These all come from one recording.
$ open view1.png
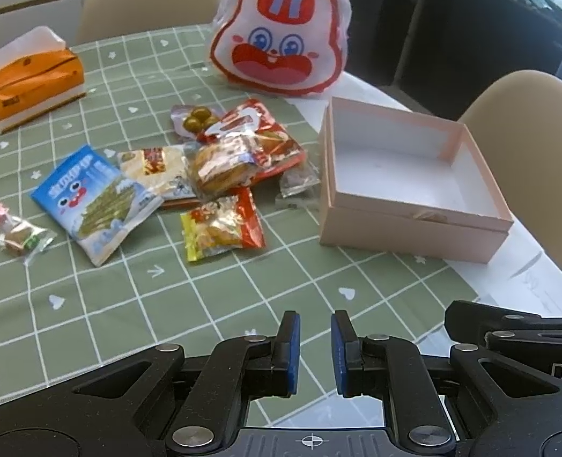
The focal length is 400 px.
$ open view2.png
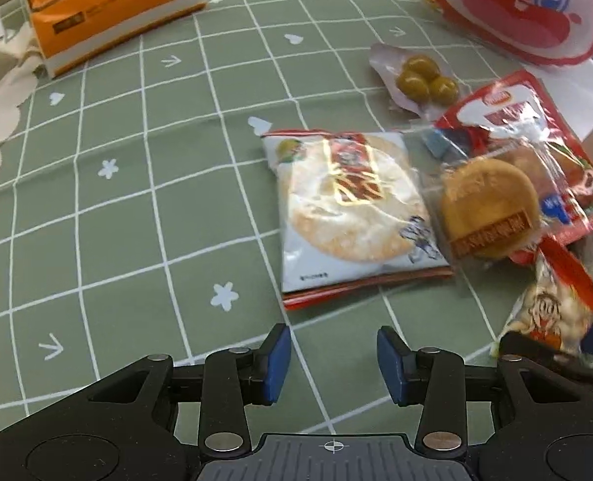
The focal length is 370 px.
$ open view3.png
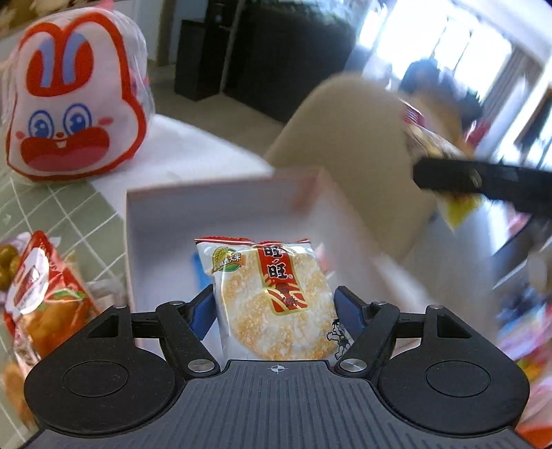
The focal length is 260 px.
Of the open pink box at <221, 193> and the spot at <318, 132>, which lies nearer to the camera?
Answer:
The open pink box at <221, 193>.
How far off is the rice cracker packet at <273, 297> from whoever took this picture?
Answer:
Around 12.8 centimetres.
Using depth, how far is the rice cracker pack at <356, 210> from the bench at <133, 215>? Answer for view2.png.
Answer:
Around 12.0 centimetres.
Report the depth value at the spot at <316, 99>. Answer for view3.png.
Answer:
Around 55.0 centimetres.
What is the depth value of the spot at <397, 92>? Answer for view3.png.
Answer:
Around 48.0 centimetres.
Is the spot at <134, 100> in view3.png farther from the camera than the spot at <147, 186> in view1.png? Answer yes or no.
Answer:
No.
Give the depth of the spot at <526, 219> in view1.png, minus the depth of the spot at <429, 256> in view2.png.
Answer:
54.2 centimetres.
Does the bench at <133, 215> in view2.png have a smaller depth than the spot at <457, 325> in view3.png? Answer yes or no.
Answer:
No.
